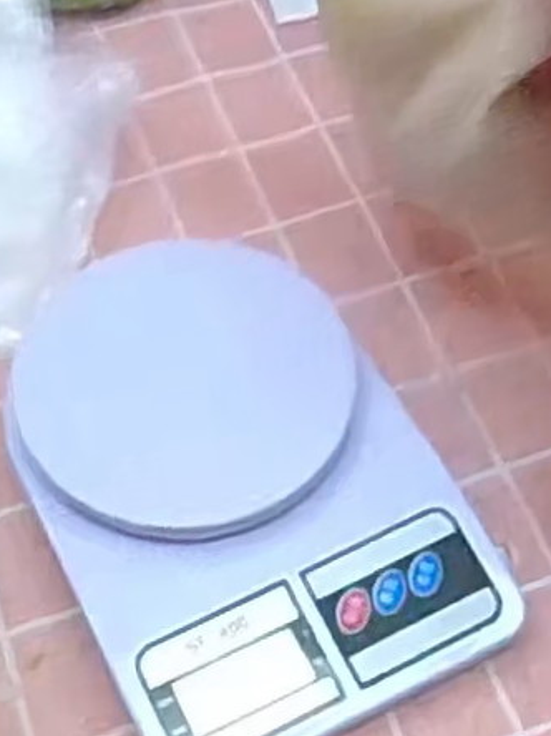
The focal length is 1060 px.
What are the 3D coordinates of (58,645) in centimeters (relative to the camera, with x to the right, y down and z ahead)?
(-7.7, 9.8, 36.5)

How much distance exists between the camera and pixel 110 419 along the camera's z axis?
38.4 cm

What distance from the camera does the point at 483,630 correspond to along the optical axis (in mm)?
357

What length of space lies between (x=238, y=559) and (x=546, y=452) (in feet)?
0.424

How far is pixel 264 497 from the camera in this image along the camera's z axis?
373 mm

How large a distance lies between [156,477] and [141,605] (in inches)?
1.86

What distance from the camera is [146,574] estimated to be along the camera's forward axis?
358mm

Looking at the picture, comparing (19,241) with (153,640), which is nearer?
(153,640)

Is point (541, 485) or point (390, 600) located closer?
point (390, 600)

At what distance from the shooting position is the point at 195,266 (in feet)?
1.353

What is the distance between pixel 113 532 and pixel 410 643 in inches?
4.28

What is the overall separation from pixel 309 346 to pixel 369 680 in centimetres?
12.4

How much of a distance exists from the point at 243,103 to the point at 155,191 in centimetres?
6.4

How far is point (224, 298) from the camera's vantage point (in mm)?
408

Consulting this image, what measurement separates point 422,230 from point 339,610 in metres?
0.186

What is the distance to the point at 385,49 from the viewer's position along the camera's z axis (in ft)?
1.222

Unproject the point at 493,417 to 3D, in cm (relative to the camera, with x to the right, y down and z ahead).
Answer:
(8.5, 2.0, 41.9)

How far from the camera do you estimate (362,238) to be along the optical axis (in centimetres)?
47.0

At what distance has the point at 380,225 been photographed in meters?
0.477

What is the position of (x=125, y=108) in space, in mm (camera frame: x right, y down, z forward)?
(-65, -110, 476)

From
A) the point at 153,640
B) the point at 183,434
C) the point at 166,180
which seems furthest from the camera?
the point at 166,180

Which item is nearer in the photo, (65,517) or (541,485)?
(65,517)

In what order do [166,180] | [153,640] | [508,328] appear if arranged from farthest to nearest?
1. [166,180]
2. [508,328]
3. [153,640]
